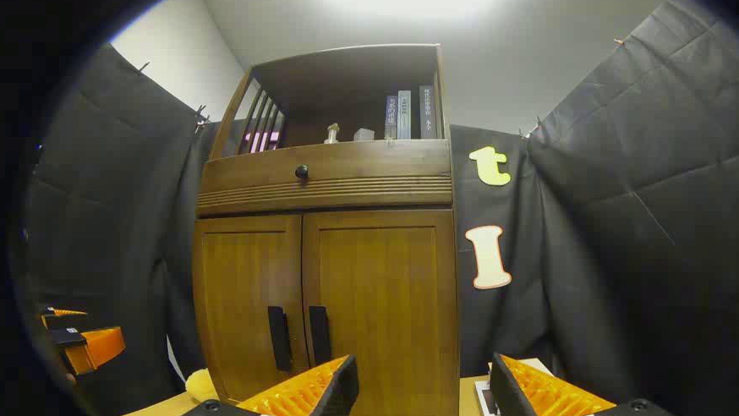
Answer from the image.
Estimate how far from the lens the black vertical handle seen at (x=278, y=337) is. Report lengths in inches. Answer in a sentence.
From where the picture was taken, the black vertical handle seen at (x=278, y=337) is about 16 in away.
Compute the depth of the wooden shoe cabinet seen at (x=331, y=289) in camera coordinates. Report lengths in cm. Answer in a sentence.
The z-distance from the camera to the wooden shoe cabinet seen at (x=331, y=289) is 45 cm.
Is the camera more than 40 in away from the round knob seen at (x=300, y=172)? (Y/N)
N.
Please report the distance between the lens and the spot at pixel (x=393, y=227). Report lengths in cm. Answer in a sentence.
The distance from the camera to the spot at pixel (x=393, y=227) is 47 cm.
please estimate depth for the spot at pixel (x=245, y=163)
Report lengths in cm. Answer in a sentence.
Measured from the camera, the spot at pixel (x=245, y=163) is 56 cm away.
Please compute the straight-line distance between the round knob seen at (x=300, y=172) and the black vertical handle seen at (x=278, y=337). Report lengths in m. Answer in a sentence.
The Euclidean distance from the round knob seen at (x=300, y=172) to the black vertical handle seen at (x=278, y=337) measures 0.34 m.
